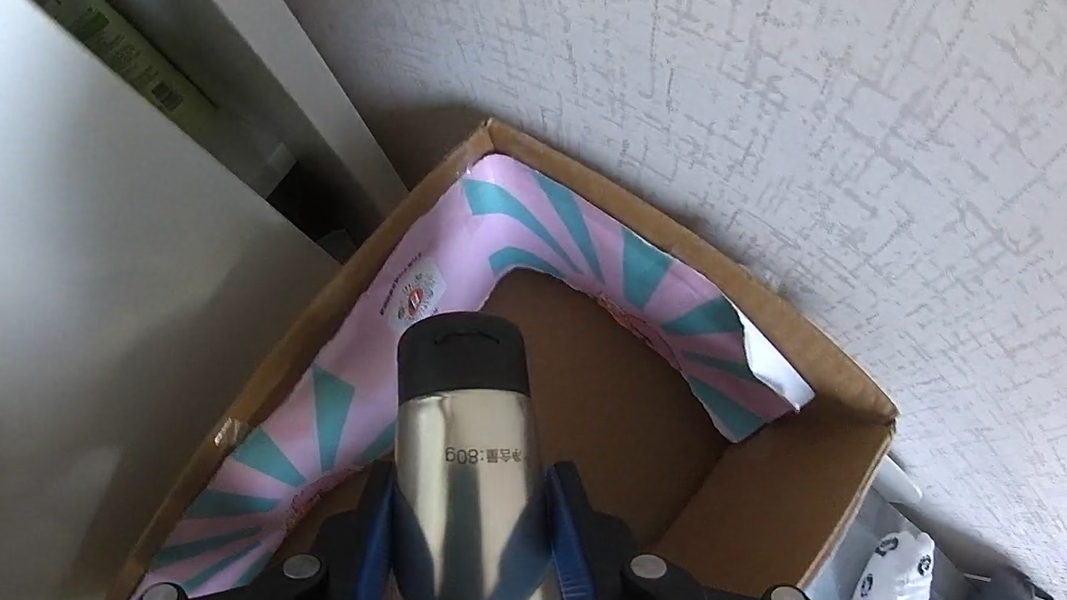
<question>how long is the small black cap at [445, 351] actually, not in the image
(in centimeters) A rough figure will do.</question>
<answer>3 centimeters.</answer>
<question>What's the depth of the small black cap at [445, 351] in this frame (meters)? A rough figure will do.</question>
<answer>0.11 meters.</answer>
